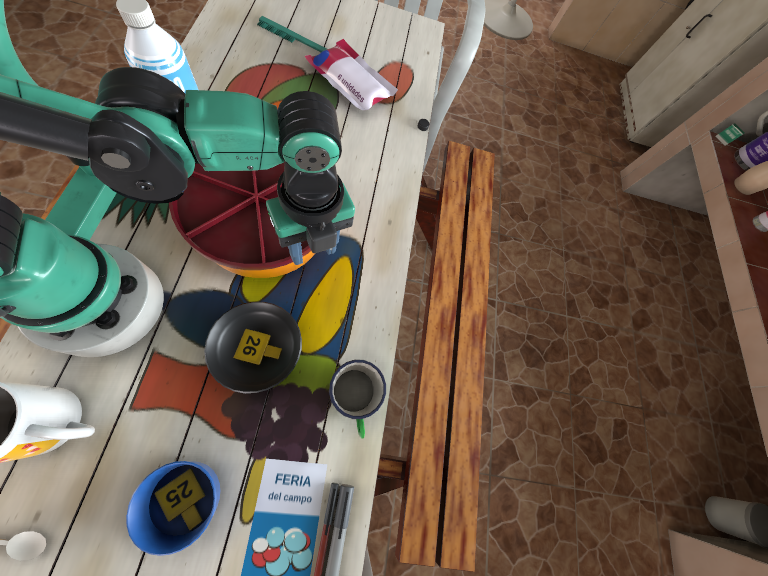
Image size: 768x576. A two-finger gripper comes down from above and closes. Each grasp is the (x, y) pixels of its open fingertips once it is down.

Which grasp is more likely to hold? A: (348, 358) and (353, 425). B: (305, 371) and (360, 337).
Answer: A

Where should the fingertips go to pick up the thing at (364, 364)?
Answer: [[342, 361], [365, 421]]

